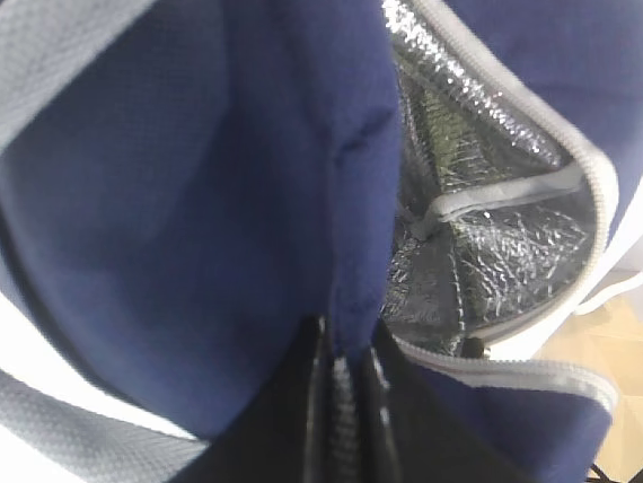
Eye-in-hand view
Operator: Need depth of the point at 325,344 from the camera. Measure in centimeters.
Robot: 10.3cm
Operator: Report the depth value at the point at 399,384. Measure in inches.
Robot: 3.5in
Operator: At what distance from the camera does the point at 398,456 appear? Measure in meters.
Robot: 0.071m
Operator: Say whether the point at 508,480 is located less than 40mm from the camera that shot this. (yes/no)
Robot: no
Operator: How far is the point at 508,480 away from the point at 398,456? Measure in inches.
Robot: 0.5in
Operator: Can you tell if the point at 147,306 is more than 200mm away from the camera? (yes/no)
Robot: no
